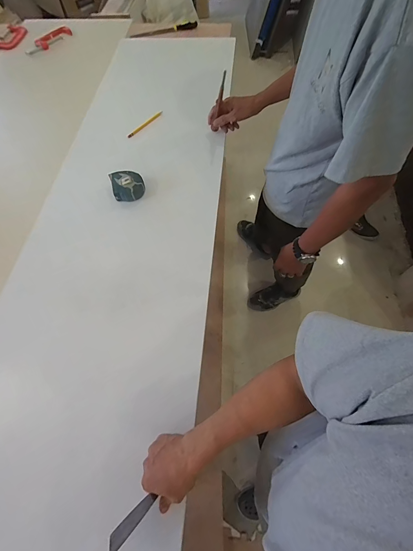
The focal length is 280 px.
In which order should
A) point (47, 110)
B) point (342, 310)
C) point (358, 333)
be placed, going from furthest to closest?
1. point (342, 310)
2. point (47, 110)
3. point (358, 333)

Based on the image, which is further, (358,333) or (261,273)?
(261,273)

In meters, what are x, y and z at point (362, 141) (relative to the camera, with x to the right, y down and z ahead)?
(0.223, -0.191, 0.381)

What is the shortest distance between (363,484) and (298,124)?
59.4cm

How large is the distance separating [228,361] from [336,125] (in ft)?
3.711

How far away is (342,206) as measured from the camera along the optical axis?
53.9 cm

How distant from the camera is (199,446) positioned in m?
0.425

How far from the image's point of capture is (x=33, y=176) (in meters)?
1.304

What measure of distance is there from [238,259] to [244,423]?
129.4 cm

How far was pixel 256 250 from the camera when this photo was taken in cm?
160.8

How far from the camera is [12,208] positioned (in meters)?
1.226

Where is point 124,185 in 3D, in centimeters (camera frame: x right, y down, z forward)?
(-22.0, -24.5, 75.0)

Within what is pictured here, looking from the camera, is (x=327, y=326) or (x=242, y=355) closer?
(x=327, y=326)

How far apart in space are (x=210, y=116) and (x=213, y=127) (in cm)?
3.2

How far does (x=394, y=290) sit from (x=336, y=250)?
0.372m

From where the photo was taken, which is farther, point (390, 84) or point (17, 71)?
point (17, 71)

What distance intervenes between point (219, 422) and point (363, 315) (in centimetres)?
131.6

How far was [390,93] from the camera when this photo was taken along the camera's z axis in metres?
0.331

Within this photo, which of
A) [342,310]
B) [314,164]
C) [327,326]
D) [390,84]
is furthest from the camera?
[342,310]

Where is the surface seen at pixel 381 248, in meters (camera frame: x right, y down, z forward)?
(1.024, -0.159, 1.578)

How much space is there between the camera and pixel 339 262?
5.033ft

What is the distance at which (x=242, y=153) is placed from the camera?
1.818 metres

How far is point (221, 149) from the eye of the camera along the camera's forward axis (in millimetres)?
849
